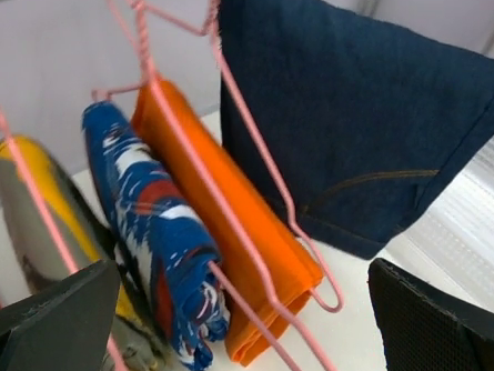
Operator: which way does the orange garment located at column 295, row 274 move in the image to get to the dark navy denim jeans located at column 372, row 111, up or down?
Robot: Up.
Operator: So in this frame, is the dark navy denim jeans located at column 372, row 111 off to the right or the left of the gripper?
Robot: Right.
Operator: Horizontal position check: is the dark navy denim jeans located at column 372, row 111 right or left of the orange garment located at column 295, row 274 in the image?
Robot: Right.
